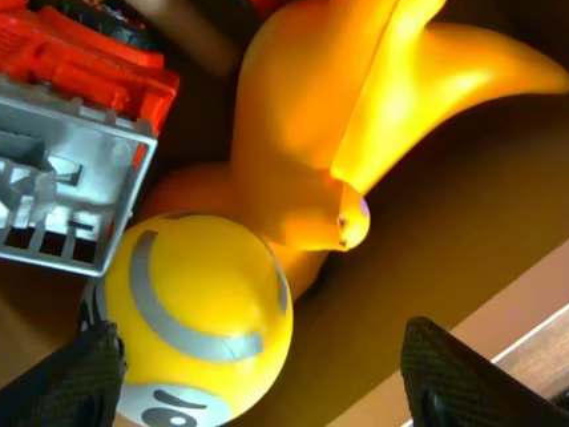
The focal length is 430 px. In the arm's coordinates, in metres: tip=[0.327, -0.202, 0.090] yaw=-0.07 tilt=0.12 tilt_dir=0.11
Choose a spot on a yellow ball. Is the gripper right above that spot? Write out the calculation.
Yellow ball: at (192, 293)
Going straight down, the gripper lands at: (253, 284)
Gap right in the image ≈ -0.016 m
Gap up in the image ≈ 0.000 m
Image right, in the arm's axes = (cos(yaw), sin(yaw)) = (cos(-0.07), sin(-0.07)) = (0.998, -0.070)
Image up, in the arm's axes = (-sin(yaw), cos(yaw)) = (0.070, 0.998)
Move = gap right × image right + gap up × image up = -0.016 × (0.998, -0.070) + 0.000 × (0.070, 0.998) = (-0.016, 0.001) m
Goal = tip + move = (0.327, -0.202) + (-0.016, 0.001) = (0.311, -0.201) m
Length of the move = √((-0.016)² + 0.001²) = 0.016 m
Lined up (within 0.02 m)? 0.016 < 0.02, so yes
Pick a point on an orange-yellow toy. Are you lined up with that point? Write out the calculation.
Orange-yellow toy: at (360, 73)
Going straight down, the gripper lands at: (253, 284)
Gap right in the image ≈ 0.031 m
Gap up in the image ≈ 0.050 m
Image right, in the arm's axes = (cos(yaw), sin(yaw)) = (cos(-0.07), sin(-0.07)) = (0.998, -0.070)
Image up, in the arm's axes = (-sin(yaw), cos(yaw)) = (0.070, 0.998)
Move = gap right × image right + gap up × image up = 0.031 × (0.998, -0.070) + 0.050 × (0.070, 0.998) = (0.034, 0.048) m
Goal = tip + move = (0.327, -0.202) + (0.034, 0.048) = (0.361, -0.154) m
Length of the move = √(0.034² + 0.048²) = 0.059 m
Lined up (within 0.02 m)? 0.059 ≥ 0.02, so no
